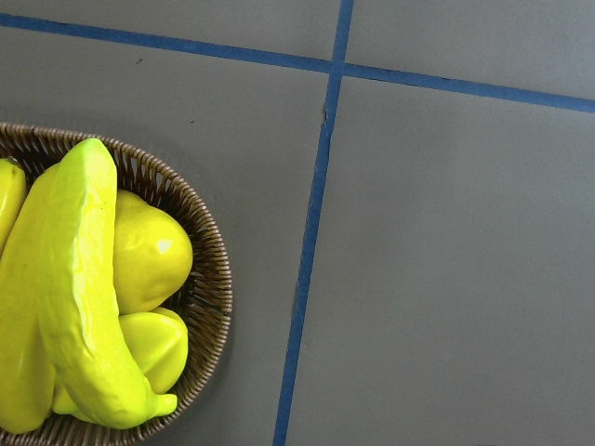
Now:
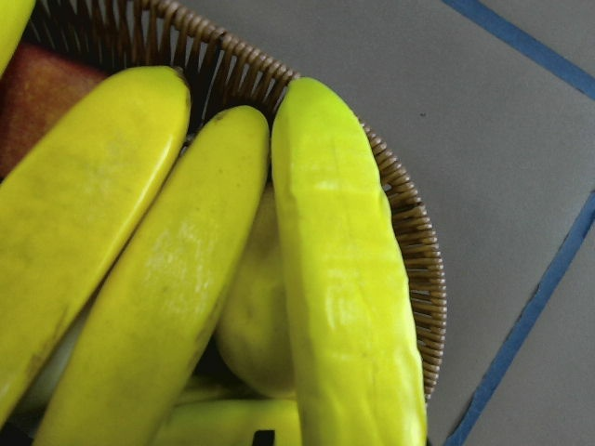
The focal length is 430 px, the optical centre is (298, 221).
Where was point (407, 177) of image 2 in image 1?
[163, 164]
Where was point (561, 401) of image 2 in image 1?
[360, 268]
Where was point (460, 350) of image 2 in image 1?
[276, 258]
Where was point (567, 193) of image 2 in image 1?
[304, 133]
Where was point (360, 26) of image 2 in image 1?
[133, 86]
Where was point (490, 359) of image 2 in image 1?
[299, 256]
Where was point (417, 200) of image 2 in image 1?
[175, 175]
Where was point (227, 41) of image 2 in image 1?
[36, 131]
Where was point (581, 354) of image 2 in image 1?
[361, 232]
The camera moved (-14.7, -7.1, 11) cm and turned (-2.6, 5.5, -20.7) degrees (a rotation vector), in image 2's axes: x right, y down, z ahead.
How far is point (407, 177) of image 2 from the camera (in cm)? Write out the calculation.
Match in image 1: (163, 164)
Lens distortion: small
With the camera's turn undone = (163, 164) rotated by (2.6, -5.5, 20.7) degrees = (150, 89)
Parallax in x = 150 − 407 = -257 px
Pixels from centre = 150 − 298 = -148 px
Depth = (focal length × move right − pixels from centre × move ahead) ÷ parallax = (430 × (-14.7) − (-148) × 11) ÷ (-257) = (-6321 − (-1628)) ÷ (-257) = -4693 ÷ (-257) = 18.3 cm
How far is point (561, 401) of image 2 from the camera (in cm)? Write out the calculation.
Match in image 1: (360, 268)
Lens distortion: small
With the camera's turn undone = (360, 268) rotated by (2.6, -5.5, 20.7) degrees = (302, 260)
Parallax in x = 302 − 561 = -259 px
Pixels from centre = 302 − 298 = 4 px
Depth = (focal length × move right − pixels from centre × move ahead) ÷ parallax = (430 × (-14.7) − 4 × 11) ÷ (-259) = (-6321 − 44) ÷ (-259) = -6365 ÷ (-259) = 24.6 cm
